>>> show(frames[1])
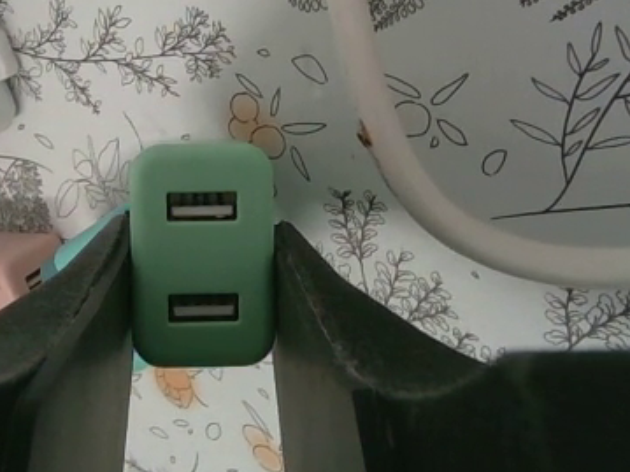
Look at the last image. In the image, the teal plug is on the left.
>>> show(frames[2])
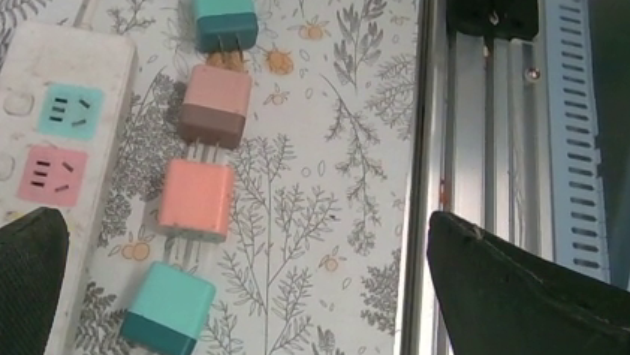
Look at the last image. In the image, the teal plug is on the left.
